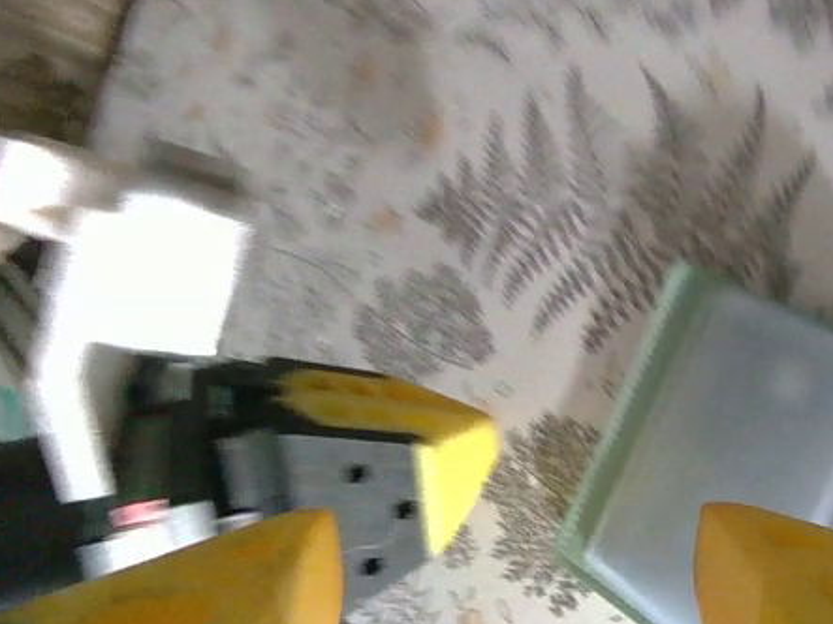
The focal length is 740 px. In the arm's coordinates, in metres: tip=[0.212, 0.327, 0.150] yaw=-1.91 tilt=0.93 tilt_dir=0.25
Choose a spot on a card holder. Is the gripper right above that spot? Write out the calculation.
Card holder: pixel (749, 435)
Spot straight below the gripper: (810, 508)
Gap right in the image ≈ -0.013 m
Gap up in the image ≈ 0.020 m
Image right, in the arm's axes = (cos(yaw), sin(yaw)) = (cos(-1.91), sin(-1.91)) = (-0.333, -0.943)
Image up, in the arm's axes = (-sin(yaw), cos(yaw)) = (0.943, -0.333)
Move = gap right * image right + gap up * image up = -0.013 * (-0.333, -0.943) + 0.020 * (0.943, -0.333) = (0.023, 0.006) m
Goal = tip + move = (0.212, 0.327) + (0.023, 0.006) = (0.235, 0.333) m
Length of the move = sqrt(0.023^2 + 0.006^2) = 0.024 m
Lined up (within 0.02 m)? 0.024 >= 0.02, so no
